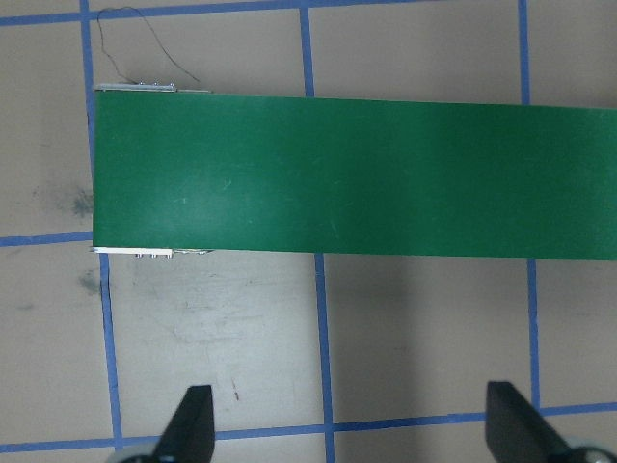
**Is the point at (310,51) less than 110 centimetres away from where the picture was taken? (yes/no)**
yes

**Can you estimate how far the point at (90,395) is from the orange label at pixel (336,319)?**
no orange label in view

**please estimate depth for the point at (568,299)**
approx. 51.2 centimetres

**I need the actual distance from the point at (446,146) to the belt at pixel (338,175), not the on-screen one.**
approx. 11.0 centimetres

